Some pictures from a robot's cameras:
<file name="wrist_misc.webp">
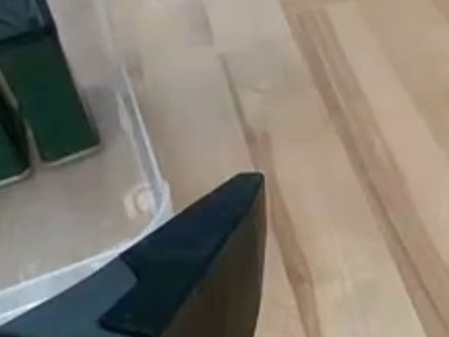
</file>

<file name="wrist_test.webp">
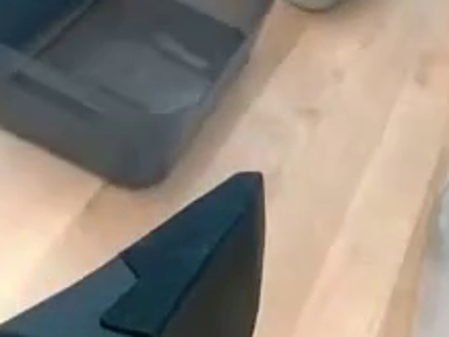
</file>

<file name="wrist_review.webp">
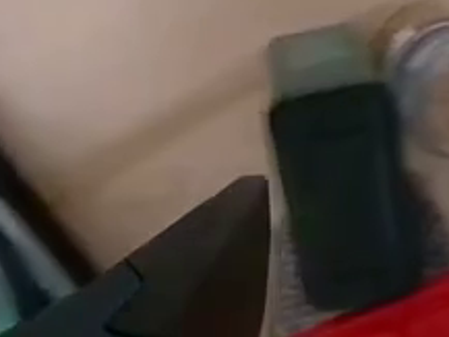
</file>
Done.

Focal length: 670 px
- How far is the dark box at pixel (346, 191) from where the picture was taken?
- 158 millimeters.
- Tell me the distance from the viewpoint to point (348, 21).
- 223 millimeters.
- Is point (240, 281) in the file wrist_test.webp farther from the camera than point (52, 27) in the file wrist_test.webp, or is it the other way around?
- Point (52, 27) in the file wrist_test.webp.
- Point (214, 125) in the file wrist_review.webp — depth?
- 239 millimeters.
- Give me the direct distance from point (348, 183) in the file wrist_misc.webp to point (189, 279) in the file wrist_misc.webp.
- 268 millimeters.
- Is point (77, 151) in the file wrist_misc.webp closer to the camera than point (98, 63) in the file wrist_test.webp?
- Yes.
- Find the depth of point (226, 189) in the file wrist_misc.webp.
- 100 millimeters.
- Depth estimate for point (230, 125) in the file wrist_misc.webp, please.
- 371 millimeters.
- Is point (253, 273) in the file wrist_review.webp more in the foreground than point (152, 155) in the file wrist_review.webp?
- Yes.
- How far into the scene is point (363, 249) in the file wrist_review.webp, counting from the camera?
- 163 millimeters.
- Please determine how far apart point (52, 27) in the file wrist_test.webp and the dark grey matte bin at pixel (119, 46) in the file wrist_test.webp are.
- 47 millimeters.
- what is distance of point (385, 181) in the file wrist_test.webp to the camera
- 473 millimeters.
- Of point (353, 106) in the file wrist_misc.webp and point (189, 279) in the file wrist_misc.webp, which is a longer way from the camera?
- Point (353, 106) in the file wrist_misc.webp.
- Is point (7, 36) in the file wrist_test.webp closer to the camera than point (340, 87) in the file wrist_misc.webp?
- No.
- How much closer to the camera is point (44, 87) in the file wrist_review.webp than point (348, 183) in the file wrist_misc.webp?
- 95 millimeters.
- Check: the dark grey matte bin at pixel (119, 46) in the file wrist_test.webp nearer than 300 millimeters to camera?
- No.
